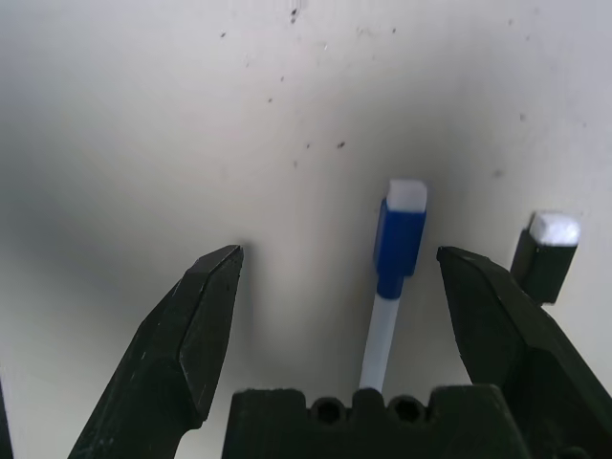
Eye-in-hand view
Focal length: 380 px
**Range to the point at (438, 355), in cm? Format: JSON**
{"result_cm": 15.3}

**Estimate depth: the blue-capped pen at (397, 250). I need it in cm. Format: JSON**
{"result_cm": 12.8}

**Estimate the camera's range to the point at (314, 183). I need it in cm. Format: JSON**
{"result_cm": 12.2}

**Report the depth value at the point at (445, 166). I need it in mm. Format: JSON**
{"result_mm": 118}

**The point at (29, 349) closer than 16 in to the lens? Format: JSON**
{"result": true}

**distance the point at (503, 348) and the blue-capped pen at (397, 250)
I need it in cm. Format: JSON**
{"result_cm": 5.1}

